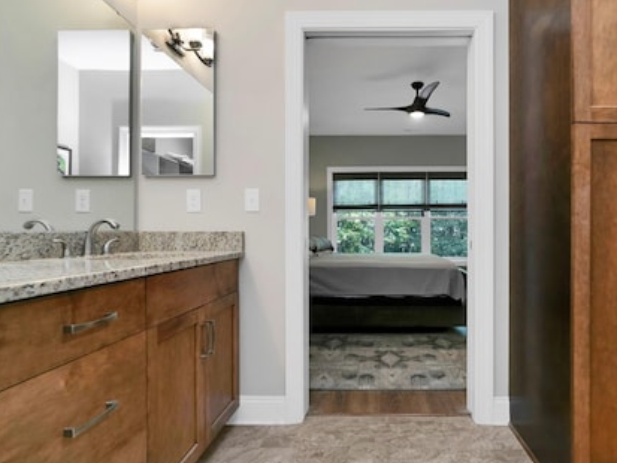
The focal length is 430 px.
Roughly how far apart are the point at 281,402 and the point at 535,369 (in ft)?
4.05

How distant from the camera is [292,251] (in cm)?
218

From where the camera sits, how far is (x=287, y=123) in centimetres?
218

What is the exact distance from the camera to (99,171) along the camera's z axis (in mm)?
2091

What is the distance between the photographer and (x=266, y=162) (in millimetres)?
2219

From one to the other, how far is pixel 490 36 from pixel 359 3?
0.68m

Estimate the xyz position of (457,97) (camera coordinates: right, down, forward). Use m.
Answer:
(1.93, -1.71, 5.23)

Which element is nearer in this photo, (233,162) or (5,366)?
(5,366)

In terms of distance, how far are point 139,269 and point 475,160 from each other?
1594mm

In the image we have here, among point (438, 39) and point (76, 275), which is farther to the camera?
point (438, 39)

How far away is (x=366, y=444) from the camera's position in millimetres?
1917

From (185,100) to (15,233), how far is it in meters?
1.00

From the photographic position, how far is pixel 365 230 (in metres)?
7.22

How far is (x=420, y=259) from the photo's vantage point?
4.39m

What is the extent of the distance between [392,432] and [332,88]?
4035mm

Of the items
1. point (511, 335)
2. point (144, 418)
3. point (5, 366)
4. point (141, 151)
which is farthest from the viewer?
point (141, 151)

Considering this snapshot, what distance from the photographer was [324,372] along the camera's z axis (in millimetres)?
2848

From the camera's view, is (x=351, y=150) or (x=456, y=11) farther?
(x=351, y=150)

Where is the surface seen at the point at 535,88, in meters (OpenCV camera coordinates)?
(0.94, -0.59, 1.64)

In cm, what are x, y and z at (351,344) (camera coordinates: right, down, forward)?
(38, 94, 352)

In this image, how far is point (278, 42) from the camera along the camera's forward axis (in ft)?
7.22

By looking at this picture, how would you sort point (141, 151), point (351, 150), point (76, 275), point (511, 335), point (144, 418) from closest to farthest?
point (76, 275)
point (144, 418)
point (511, 335)
point (141, 151)
point (351, 150)

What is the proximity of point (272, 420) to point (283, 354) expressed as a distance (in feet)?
1.08
